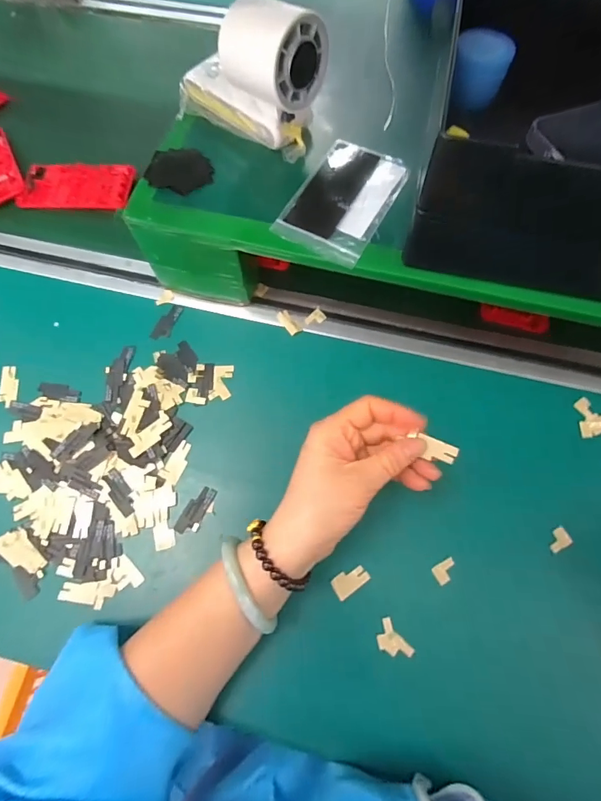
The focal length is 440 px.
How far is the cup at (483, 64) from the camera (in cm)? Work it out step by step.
Edges: (480, 28), (480, 110)
Real size ≈ 5.4 cm
Apparent size = 110 - 28 = 82 px
Distance from the camera = focal length · real size / apparent size = 440 · 5.4 / 82 = 29.0 cm
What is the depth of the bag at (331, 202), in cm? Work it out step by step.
Edges: (372, 150), (311, 248)
Real size ≈ 9.0 cm
Apparent size = √((372 - 311)² + (248 - 150)²) = 115 px
Distance from the camera = focal length · real size / apparent size = 440 · 9.0 / 115 = 34.4 cm
